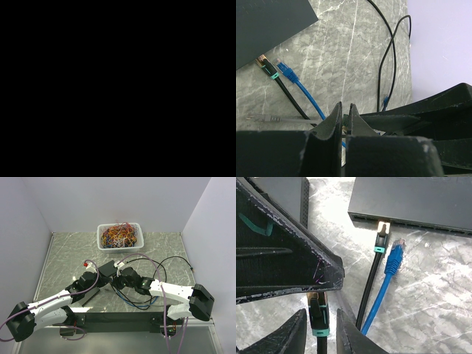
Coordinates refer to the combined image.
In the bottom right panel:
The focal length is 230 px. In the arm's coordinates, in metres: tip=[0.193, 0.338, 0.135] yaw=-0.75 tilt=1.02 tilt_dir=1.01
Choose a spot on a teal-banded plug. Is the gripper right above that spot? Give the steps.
Teal-banded plug: pixel (317, 317)
Going straight down, the gripper lands at: (320, 316)
Offset right in the image ≈ -0.002 m
Offset up in the image ≈ -0.001 m
Image right, in the arm's axes = (cos(yaw), sin(yaw)) = (cos(-0.75), sin(-0.75)) = (0.732, -0.682)
Image up, in the arm's axes = (-sin(yaw), cos(yaw)) = (0.682, 0.732)
Move = offset right · image right + offset up · image up = -0.002 · (0.732, -0.682) + (-0.001) · (0.682, 0.732) = (-0.002, 0.001) m
New position = tip + move = (0.193, 0.338) + (-0.002, 0.001) = (0.191, 0.339) m
Length of the move = √((-0.002)² + 0.001²) = 0.002 m
Lined up (within 0.02 m)? 0.002 < 0.02, so yes
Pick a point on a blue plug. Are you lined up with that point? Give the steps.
Blue plug: pixel (392, 258)
Going straight down, the gripper lands at: (320, 316)
Offset right in the image ≈ 0.043 m
Offset up in the image ≈ 0.059 m
Image right, in the arm's axes = (cos(yaw), sin(yaw)) = (cos(-0.75), sin(-0.75)) = (0.732, -0.682)
Image up, in the arm's axes = (-sin(yaw), cos(yaw)) = (0.682, 0.732)
Move = offset right · image right + offset up · image up = 0.043 · (0.732, -0.682) + 0.059 · (0.682, 0.732) = (0.072, 0.014) m
New position = tip + move = (0.193, 0.338) + (0.072, 0.014) = (0.265, 0.352) m
Length of the move = √(0.072² + 0.014²) = 0.073 m
Lined up (within 0.02 m)? 0.073 ≥ 0.02, so no
